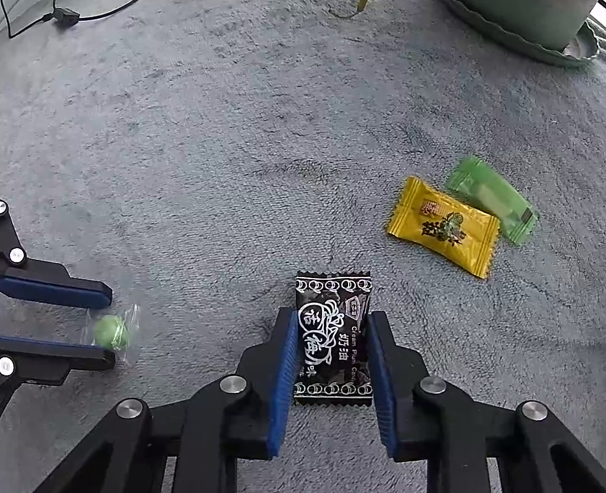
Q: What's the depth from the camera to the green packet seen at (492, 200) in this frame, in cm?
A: The camera is 13.8 cm from the green packet seen at (492, 200).
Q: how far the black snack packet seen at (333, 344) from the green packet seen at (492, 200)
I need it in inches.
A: Somewhere around 3.8 in.
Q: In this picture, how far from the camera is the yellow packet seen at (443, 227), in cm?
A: Its depth is about 13.0 cm.
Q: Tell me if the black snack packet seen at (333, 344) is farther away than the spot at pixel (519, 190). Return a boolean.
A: False
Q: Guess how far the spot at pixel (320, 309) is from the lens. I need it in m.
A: 0.120 m from the camera.
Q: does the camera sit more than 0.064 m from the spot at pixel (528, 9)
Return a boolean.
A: True
